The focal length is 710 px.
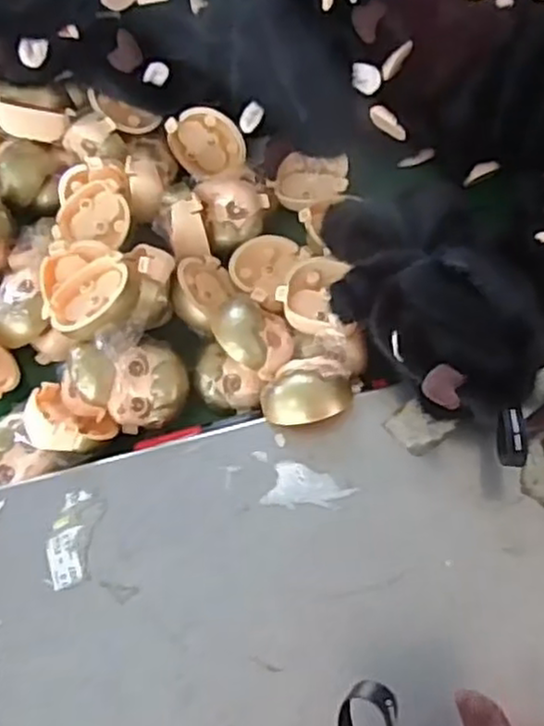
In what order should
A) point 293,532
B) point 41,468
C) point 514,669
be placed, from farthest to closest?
1. point 41,468
2. point 293,532
3. point 514,669

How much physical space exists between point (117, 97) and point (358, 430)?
0.870ft

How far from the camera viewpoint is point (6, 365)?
0.441 meters

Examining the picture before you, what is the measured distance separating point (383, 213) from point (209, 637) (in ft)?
0.734

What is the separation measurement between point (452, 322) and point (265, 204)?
0.535 feet

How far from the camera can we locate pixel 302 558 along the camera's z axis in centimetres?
34.6

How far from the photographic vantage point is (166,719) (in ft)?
1.066

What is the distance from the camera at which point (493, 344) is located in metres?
0.320

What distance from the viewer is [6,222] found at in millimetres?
449

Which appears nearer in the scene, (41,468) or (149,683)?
(149,683)

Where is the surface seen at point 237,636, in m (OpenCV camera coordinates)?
(-0.015, 0.126, 0.333)

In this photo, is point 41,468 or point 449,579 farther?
point 41,468

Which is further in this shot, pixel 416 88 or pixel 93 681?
pixel 416 88

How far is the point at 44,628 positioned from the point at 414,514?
0.184 metres

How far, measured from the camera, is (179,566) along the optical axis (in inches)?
13.88

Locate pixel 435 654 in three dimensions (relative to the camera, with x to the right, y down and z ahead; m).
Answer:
(0.075, 0.133, 0.322)

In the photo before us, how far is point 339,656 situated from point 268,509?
0.076m

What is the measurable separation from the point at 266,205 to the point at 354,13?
0.394ft

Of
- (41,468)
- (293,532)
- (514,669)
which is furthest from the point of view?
(41,468)

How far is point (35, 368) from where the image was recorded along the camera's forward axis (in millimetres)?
446

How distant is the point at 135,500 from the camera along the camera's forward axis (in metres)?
0.372

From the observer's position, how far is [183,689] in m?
0.328

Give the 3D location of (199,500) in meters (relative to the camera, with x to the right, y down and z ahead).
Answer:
(-0.036, 0.069, 0.363)
